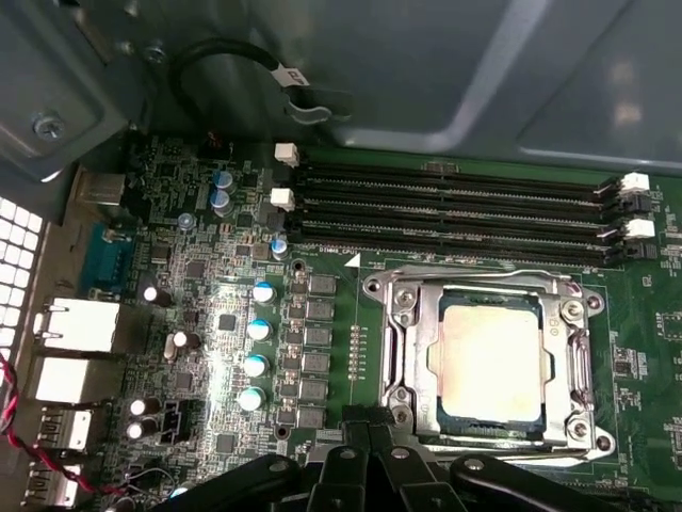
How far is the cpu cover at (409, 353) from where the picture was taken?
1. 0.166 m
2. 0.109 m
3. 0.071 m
1.
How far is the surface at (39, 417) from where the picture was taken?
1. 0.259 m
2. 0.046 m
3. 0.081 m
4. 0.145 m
4.
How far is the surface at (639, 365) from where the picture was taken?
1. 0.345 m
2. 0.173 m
2.
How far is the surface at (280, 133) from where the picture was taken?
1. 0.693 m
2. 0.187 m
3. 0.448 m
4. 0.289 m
2.
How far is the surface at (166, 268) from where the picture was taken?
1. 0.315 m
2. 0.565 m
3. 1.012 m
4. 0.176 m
4.
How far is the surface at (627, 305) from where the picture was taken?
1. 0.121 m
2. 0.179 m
2.
